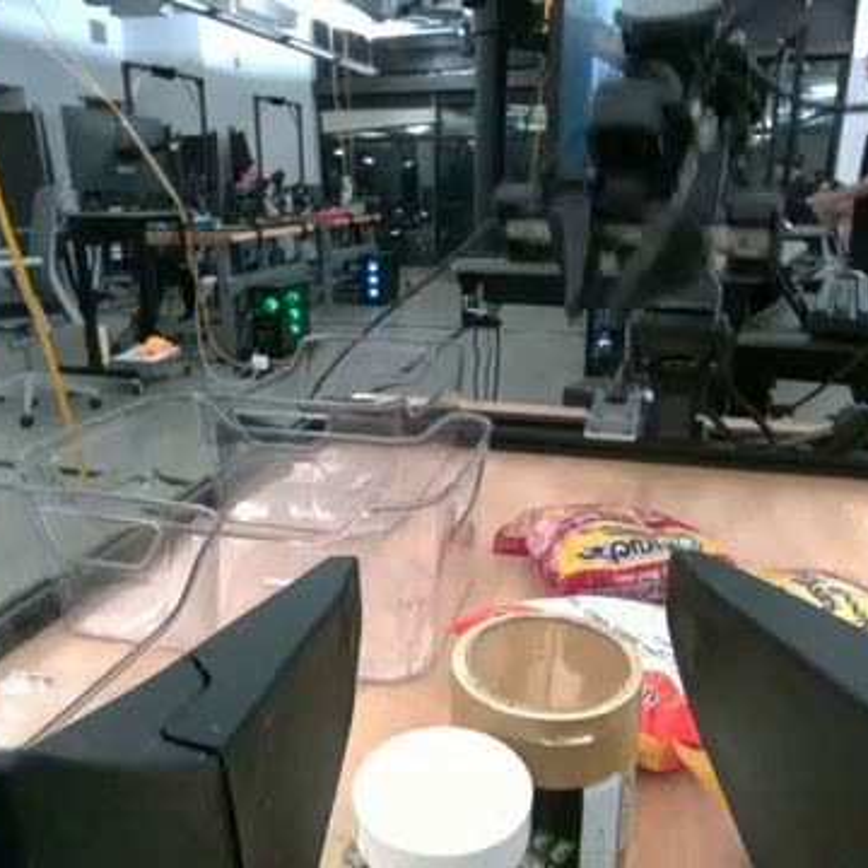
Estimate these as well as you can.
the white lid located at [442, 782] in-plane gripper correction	left by 1 centimeter; down by 9 centimeters
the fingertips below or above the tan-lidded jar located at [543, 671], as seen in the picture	above
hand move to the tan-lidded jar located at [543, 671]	right by 2 centimeters; down by 10 centimeters; forward by 11 centimeters
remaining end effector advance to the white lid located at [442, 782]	6 centimeters
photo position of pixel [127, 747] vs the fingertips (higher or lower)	lower
